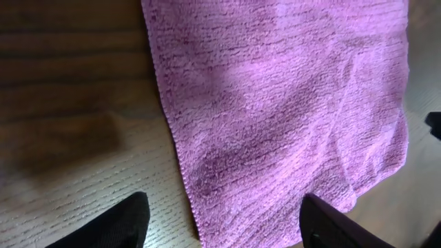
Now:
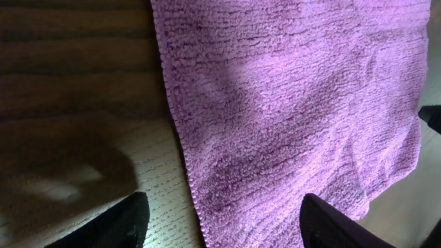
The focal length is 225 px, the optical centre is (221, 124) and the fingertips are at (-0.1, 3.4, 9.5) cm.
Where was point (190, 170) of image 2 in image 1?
[181, 160]
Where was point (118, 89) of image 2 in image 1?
[121, 93]
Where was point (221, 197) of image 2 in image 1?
[209, 183]
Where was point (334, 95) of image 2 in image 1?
[313, 95]
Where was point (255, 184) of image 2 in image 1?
[239, 173]
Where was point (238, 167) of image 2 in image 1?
[224, 159]
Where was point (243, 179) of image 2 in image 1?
[228, 168]
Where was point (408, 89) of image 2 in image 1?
[391, 89]
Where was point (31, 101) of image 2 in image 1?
[53, 104]
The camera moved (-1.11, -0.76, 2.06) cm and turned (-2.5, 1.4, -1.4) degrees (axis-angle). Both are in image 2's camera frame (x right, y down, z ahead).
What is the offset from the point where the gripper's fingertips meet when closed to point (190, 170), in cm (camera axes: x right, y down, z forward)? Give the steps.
In image 1: (181, 160)
Lens distortion: small
Without the rotation = (181, 160) rotated by (2.5, -1.4, 1.4) degrees = (175, 149)
Parallax in y = 149 - 170 = -21 px
Pixels from centre = 149 - 124 = 25 px
Depth = (focal length * move down - pixels from centre * move ahead) / parallax = (225 * (-0.76) - 25 * 2.06) / (-21) = (-171 - 51.5) / (-21) = -222.5 / (-21) = 10.6 cm
Right of the camera = (x - centre x) * depth / focal length = (190 - 221) * 10.6 / 225 = -1.5 cm
Down from the camera = (y - centre y) * depth / focal length = (170 - 124) * 10.6 / 225 = 2.2 cm
Offset = (right, down, depth) - fingertips = (-1.5, 2.2, 10.6) - (-0.1, 3.4, 9.5) = (-1.4, -1.2, 1.1) cm
If I closed now, would that point be between the fingertips? maybe
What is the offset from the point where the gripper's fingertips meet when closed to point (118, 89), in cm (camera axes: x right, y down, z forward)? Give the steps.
In image 1: (121, 93)
Lens distortion: small
Without the rotation = (121, 93) rotated by (2.5, -1.4, 1.4) degrees = (115, 80)
Parallax in y = 80 - 89 = -9 px, too small to triangulate
Estimated depth: about 9.2 cm
Right of the camera = (x - centre x) * depth / focal length = (118 - 221) * 9.2 / 225 = -4.2 cm
Down from the camera = (y - centre y) * depth / focal length = (89 - 124) * 9.2 / 225 = -1.4 cm
Offset = (right, down, depth) - fingertips = (-4.2, -1.4, 9.2) - (-0.1, 3.4, 9.5) = (-4.1, -4.8, -0.3) cm
If I closed now, would that point be between the fingertips? no
